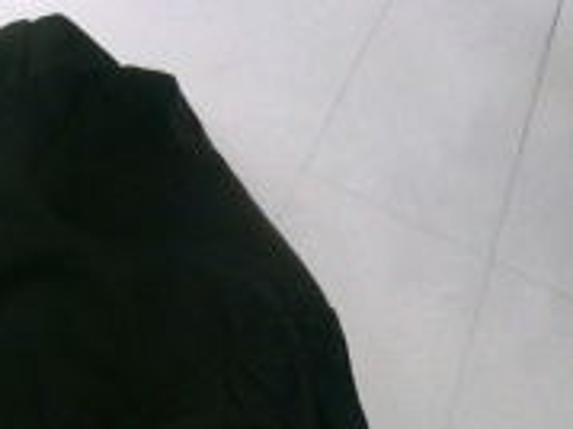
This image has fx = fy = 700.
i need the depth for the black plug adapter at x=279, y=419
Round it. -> I can't find the black plug adapter in this picture.
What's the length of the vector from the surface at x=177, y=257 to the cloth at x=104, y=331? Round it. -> 3 cm
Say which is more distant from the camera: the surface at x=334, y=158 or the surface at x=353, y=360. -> The surface at x=334, y=158
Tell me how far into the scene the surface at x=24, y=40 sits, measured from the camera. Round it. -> 25 cm
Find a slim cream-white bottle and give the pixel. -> The camera can't see the slim cream-white bottle from here.
